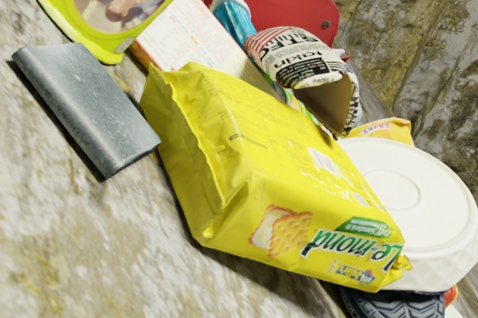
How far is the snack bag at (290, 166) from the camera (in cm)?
69.8
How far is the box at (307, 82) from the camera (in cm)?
79.0
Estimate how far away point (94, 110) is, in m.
0.569
